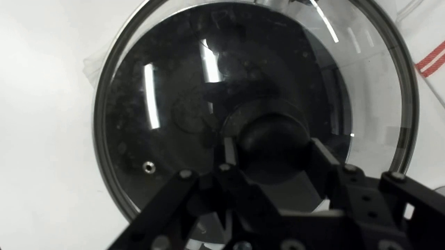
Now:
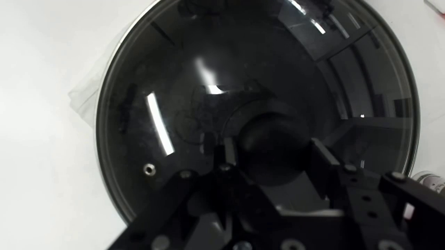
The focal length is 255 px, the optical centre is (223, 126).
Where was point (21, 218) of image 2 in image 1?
[22, 153]
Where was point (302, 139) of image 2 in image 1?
moved
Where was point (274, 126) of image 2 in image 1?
moved
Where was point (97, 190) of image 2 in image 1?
[91, 144]
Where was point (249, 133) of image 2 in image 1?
moved
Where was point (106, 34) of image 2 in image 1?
[127, 13]
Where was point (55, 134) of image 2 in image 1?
[65, 89]
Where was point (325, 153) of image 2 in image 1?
on the gripper
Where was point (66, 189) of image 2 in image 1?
[65, 137]
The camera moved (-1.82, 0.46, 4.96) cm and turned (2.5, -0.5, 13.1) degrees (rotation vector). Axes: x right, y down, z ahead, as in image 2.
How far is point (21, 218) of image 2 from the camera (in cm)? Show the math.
In image 1: (22, 153)
Lens distortion: small
Corrected for the turn = (22, 153) rotated by (-2.5, 0.5, -13.1) degrees = (36, 209)
Shift in x = 36 - 21 = 15 px
Pixels from centre = 36 - 223 = -187 px
Depth = (focal length × move right - pixels from centre × move ahead) / shift = (255 × (-1.82) - (-187) × 4.96) / 15 = (-464.1 - (-927.52)) / 15 = 463.42 / 15 = 30.9 cm
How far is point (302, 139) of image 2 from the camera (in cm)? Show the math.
In image 1: it moved, so can't triangulate
Depth by eye ≈ 15.6 cm
